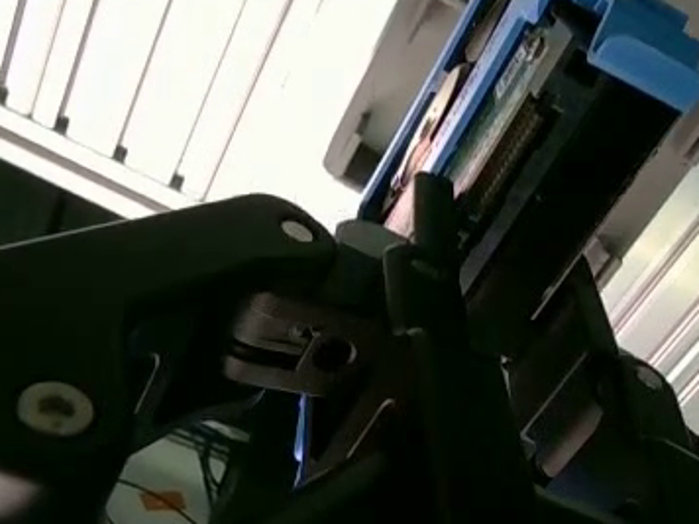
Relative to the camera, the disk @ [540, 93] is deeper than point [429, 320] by 0.028 m.
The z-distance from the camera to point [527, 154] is 0.131 m.
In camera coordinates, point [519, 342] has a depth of 0.137 m.
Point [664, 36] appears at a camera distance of 0.119 m.
